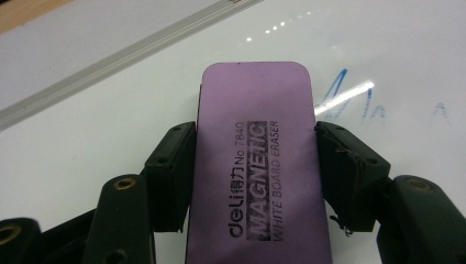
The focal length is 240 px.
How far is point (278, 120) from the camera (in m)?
0.093
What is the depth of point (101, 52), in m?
0.193
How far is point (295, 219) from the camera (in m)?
0.078
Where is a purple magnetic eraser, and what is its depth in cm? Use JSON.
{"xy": [257, 217], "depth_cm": 7.8}
